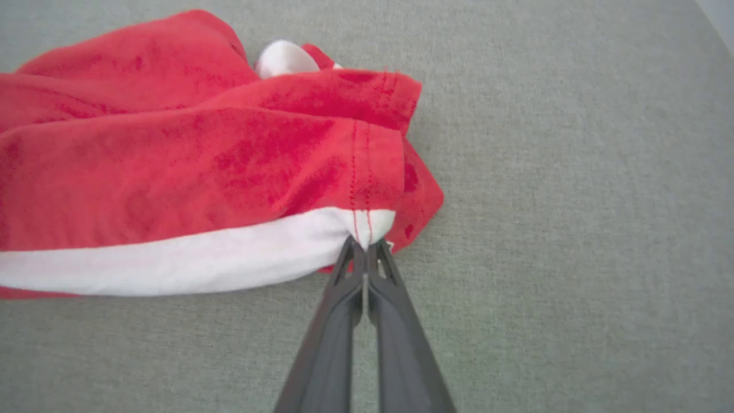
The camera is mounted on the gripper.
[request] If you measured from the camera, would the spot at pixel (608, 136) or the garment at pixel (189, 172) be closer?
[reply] the garment at pixel (189, 172)
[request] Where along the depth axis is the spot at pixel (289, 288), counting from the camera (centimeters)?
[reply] about 13.4 cm
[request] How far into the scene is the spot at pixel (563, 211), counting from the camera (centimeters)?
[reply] about 14.7 cm
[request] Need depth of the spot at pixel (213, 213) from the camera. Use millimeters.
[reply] about 130 mm
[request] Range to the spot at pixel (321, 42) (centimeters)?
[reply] about 19.1 cm
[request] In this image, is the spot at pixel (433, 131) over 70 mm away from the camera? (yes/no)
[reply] yes
